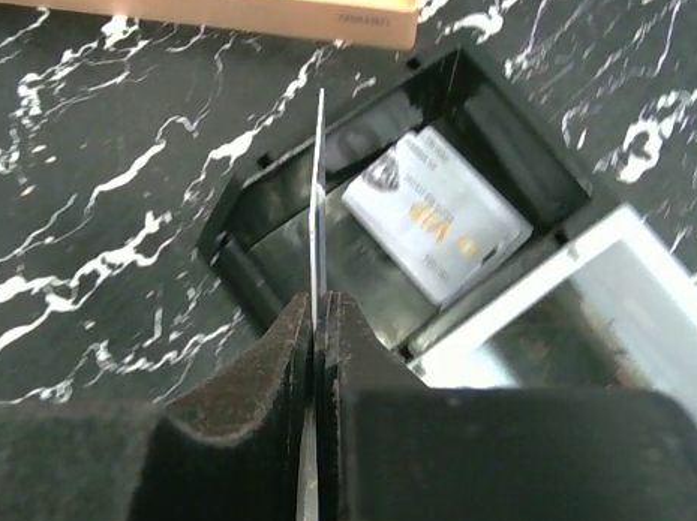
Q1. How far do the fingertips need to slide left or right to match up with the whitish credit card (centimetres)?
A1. 5.9 cm right

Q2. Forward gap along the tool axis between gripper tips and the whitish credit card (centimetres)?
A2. 14.4 cm

